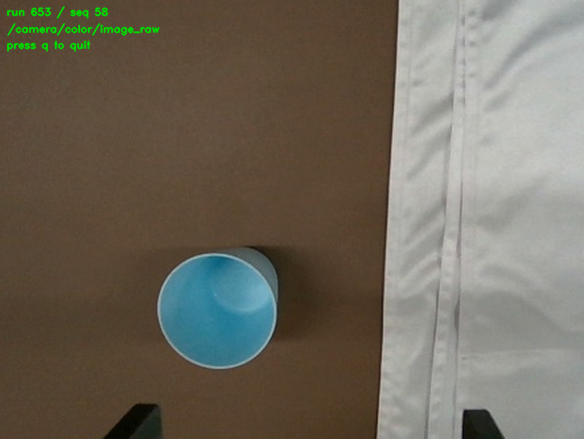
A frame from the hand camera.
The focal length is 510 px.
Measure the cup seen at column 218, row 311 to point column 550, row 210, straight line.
270 millimetres

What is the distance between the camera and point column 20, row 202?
425 millimetres

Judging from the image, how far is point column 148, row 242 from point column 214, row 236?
53 millimetres

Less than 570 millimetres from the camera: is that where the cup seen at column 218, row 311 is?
yes

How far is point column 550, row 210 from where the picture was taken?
379 millimetres

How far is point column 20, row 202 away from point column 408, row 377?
339 millimetres

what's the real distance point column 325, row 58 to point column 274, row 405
279 millimetres

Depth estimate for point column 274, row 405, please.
422 millimetres

